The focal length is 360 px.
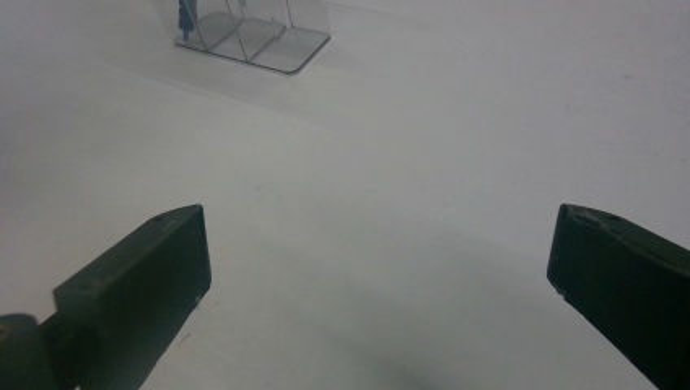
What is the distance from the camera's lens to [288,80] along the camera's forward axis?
25.3 centimetres

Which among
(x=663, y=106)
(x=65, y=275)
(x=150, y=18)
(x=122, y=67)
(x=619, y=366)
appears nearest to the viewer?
(x=619, y=366)

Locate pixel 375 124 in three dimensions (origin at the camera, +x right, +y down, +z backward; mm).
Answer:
(19, -43, -219)

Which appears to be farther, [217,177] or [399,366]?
[217,177]

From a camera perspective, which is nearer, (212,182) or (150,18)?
(212,182)

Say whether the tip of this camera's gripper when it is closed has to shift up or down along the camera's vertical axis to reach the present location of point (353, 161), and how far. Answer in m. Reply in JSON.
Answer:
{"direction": "up", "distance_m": 0.025}

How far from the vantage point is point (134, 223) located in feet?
0.620

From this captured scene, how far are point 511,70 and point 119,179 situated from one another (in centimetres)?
26.0

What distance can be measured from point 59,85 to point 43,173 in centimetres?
10.0

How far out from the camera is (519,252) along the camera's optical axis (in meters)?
0.161

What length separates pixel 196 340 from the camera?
150 mm

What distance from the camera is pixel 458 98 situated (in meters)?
0.226

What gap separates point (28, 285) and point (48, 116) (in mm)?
142

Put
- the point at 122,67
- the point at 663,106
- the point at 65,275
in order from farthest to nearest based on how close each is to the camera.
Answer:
the point at 122,67
the point at 663,106
the point at 65,275

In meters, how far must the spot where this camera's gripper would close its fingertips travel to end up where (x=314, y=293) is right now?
0.063

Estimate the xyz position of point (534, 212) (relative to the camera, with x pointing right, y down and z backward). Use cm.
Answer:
(9.3, 0.9, -17.3)

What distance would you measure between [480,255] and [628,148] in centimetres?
11.0

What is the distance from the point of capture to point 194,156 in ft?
0.707

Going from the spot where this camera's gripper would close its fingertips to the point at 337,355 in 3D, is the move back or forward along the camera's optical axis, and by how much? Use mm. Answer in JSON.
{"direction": "forward", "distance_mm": 29}

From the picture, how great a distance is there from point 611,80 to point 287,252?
8.99 inches

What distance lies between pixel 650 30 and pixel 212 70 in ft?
1.048

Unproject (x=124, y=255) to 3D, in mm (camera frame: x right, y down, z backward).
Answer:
(-40, 11, -65)

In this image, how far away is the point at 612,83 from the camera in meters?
0.222

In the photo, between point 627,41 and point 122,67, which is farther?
point 122,67

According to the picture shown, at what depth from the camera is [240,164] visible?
20.8 centimetres

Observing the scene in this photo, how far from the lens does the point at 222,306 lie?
0.158 m

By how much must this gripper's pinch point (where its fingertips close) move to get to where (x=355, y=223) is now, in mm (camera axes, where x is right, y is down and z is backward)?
(-3, 8, -65)
